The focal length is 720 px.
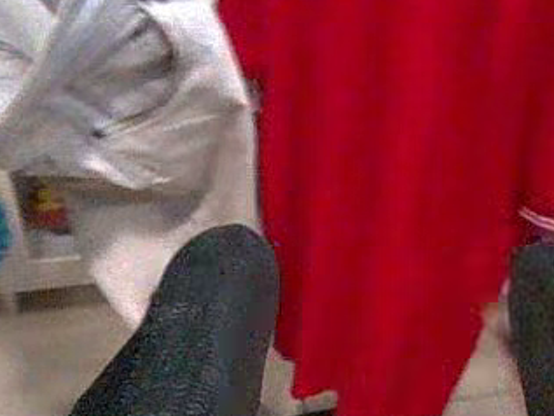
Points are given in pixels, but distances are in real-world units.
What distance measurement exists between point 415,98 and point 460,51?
5.7 cm

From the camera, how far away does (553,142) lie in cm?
54.3

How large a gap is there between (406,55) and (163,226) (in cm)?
25.0

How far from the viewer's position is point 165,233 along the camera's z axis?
0.61 m

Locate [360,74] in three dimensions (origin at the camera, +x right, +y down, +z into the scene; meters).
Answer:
(0.074, -0.117, 0.620)

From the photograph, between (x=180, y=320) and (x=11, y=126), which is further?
(x=11, y=126)

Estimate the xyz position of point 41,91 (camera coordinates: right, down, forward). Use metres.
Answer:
(-0.150, -0.074, 0.467)

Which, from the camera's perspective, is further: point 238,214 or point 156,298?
point 238,214

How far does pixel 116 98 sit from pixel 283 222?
317 mm

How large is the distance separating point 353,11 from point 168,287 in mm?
554

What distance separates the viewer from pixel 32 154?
520 mm

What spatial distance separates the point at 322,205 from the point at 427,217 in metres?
0.11

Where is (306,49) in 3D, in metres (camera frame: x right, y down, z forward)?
(0.028, -0.143, 0.643)

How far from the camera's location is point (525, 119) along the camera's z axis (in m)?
0.56

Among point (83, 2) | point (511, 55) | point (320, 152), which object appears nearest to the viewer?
point (83, 2)

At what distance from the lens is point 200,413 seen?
6.2 cm

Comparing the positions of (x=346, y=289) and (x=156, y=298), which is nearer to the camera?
(x=156, y=298)

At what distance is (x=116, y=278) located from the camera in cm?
64.5

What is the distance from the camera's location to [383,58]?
601mm

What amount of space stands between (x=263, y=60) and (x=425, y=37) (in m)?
0.17

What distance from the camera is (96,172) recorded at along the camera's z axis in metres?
0.54

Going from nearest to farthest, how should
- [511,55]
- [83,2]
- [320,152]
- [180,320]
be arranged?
1. [180,320]
2. [83,2]
3. [511,55]
4. [320,152]

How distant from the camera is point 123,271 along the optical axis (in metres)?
0.64
